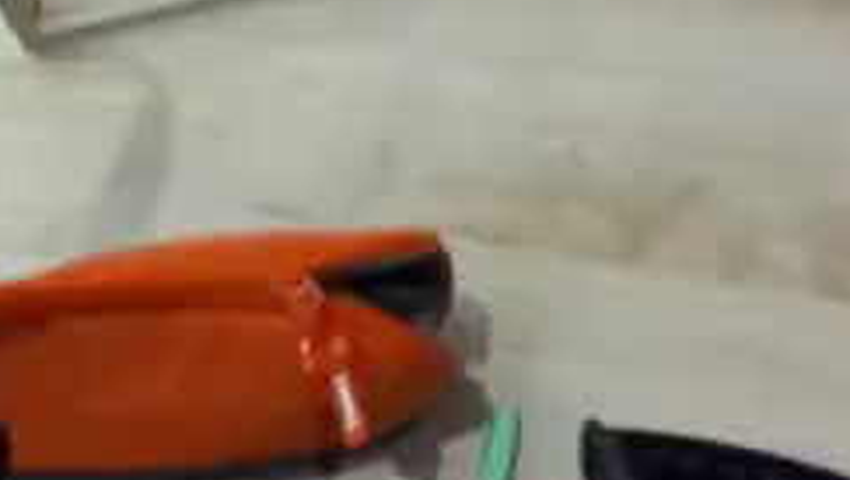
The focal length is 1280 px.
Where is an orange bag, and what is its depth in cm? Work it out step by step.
Pixel: (218, 352)
Edges: (141, 250), (169, 476)
Size in the image = sqrt((169 - 141)^2 + (476 - 250)^2) = 228 px
Actual size ≈ 8.2 cm
Distance from the camera = focal length * actual size / size in the image = 1280 * 8.2 / 228 = 46.0 cm
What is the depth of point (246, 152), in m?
0.576
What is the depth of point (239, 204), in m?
0.562
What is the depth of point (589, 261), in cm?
50.0
